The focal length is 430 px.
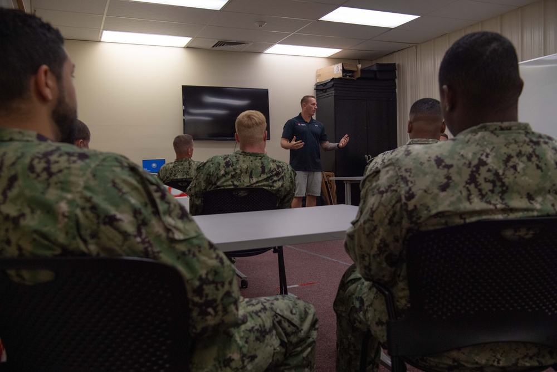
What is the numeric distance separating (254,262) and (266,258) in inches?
7.3

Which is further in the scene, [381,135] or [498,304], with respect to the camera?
[381,135]

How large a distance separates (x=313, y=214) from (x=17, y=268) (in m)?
1.25

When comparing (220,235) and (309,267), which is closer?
(220,235)

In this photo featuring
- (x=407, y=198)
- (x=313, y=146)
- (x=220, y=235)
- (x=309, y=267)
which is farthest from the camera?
(x=313, y=146)

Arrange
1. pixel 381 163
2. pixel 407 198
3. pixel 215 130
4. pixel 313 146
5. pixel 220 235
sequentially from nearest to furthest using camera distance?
pixel 407 198 < pixel 220 235 < pixel 381 163 < pixel 313 146 < pixel 215 130

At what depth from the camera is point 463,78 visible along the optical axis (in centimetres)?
101

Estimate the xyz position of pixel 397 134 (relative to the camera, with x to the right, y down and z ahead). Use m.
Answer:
(2.00, -0.87, 7.17)

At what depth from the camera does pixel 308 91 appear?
720 centimetres

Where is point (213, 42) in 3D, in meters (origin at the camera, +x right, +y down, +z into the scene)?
(-0.94, -2.07, 6.15)

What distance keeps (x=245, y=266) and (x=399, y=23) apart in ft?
12.6

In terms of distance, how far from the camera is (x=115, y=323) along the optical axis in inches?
28.4

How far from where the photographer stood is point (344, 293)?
4.35 feet

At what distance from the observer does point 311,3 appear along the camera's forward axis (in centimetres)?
473

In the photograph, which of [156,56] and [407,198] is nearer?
[407,198]

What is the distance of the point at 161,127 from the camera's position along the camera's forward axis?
6375 millimetres

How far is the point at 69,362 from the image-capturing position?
74 centimetres

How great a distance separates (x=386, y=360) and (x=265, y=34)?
4994 mm

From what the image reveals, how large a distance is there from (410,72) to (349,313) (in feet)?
20.5

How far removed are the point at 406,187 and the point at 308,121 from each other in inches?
184

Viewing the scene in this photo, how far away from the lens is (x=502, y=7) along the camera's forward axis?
5.08 meters

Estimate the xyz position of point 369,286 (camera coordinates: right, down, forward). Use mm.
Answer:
(249, 277, 1176)

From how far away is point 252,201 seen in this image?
2275 mm
